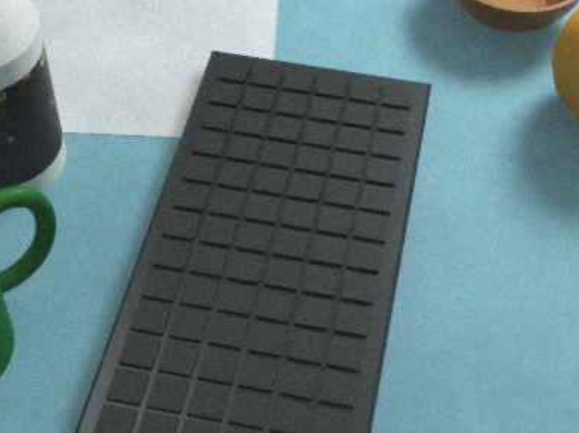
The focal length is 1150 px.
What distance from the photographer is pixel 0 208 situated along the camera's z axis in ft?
1.691

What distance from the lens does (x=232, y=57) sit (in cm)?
66.7

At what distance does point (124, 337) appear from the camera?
21.65 inches

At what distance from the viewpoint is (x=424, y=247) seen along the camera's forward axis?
1.978 feet

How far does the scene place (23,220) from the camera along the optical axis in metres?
0.611

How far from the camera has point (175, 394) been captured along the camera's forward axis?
0.528 meters

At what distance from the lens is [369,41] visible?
698 mm

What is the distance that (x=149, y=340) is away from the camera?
21.48 inches

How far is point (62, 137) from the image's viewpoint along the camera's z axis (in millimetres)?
625
